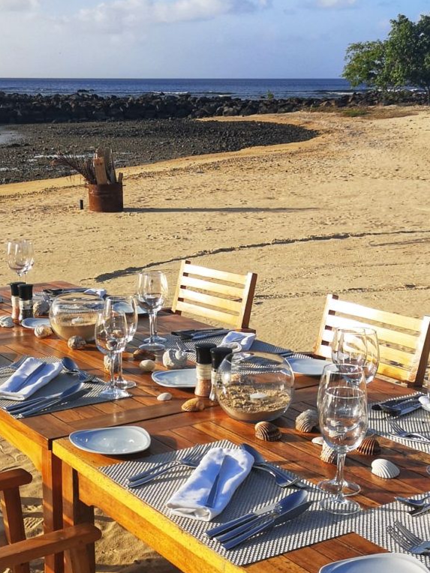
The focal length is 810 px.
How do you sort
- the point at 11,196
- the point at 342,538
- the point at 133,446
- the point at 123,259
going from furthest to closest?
the point at 11,196
the point at 123,259
the point at 133,446
the point at 342,538

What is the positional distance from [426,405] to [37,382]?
123cm

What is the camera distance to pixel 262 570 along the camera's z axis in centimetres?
160

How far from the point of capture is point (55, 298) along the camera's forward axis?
3.51 meters

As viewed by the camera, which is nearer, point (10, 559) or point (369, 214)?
point (10, 559)

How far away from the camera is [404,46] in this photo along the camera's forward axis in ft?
190

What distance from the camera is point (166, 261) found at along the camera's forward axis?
8859 millimetres

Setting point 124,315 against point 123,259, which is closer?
point 124,315

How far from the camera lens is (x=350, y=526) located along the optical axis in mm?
1782

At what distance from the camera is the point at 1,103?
53197 millimetres

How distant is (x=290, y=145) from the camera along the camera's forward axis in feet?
78.9

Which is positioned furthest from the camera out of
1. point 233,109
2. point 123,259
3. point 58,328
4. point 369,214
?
point 233,109

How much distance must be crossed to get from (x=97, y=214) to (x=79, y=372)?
953 centimetres

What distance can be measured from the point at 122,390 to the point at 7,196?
42.6 feet

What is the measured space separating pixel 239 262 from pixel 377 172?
875 cm

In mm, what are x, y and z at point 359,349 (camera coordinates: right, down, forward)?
(433, 192, 2468)

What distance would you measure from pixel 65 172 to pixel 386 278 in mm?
13074

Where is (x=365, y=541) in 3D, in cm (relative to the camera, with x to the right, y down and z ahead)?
(32, 54, 173)

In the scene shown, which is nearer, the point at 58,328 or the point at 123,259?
the point at 58,328

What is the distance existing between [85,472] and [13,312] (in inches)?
61.7

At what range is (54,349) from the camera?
311cm

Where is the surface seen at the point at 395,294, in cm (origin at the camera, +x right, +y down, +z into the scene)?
(163, 7, 747)

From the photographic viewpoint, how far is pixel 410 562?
1.62 metres
